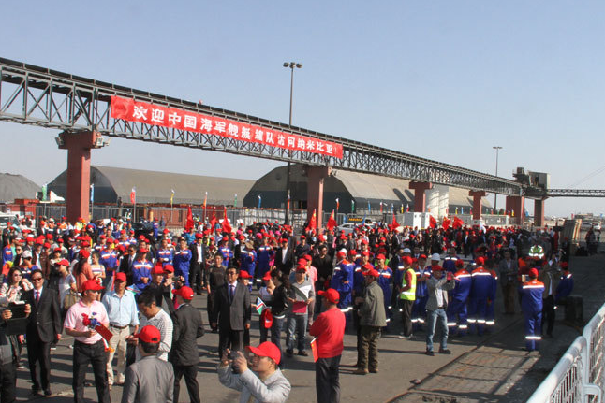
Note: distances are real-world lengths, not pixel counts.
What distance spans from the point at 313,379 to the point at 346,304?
344 centimetres

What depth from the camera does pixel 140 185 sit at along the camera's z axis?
67737 mm

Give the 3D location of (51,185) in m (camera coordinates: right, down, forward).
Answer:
(-28.99, -1.83, 69.72)

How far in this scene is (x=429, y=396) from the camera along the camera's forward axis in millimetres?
8245

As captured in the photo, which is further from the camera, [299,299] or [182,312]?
[299,299]

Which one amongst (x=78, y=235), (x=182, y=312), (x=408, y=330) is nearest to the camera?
(x=182, y=312)

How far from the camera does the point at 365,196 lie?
67.1 metres

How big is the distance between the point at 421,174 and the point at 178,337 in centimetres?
5674

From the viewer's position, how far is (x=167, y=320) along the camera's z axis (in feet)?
22.6

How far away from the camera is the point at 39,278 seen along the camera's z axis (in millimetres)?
8774

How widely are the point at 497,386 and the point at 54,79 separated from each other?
83.6ft

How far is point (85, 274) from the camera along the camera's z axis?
374 inches

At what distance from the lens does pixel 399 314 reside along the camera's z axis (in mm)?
15520

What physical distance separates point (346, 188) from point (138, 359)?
196 ft

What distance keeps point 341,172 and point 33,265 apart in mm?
59585

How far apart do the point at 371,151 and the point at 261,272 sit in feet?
116

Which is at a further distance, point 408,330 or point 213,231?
point 213,231

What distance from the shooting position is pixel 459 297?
40.1ft

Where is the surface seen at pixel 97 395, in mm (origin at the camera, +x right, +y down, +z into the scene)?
(-2734, 2610, 7979)

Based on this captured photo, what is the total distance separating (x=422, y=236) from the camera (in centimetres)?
2910

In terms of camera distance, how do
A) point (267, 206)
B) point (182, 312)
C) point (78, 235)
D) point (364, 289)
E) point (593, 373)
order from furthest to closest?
point (267, 206) > point (78, 235) > point (364, 289) > point (182, 312) > point (593, 373)

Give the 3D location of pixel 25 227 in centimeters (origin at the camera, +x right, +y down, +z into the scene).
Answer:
(-1031, 99, 2247)

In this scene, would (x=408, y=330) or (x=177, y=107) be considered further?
(x=177, y=107)
